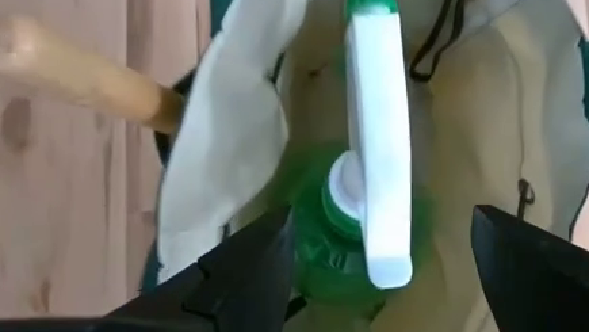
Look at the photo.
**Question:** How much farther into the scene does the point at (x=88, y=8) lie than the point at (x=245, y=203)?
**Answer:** about 0.121 m

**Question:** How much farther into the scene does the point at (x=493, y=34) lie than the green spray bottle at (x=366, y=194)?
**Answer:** about 0.024 m

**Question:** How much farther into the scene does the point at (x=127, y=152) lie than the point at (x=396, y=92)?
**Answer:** about 0.168 m

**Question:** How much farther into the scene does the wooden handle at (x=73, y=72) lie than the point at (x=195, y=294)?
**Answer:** about 0.059 m

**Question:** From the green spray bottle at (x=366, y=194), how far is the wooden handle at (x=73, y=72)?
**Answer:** about 0.086 m

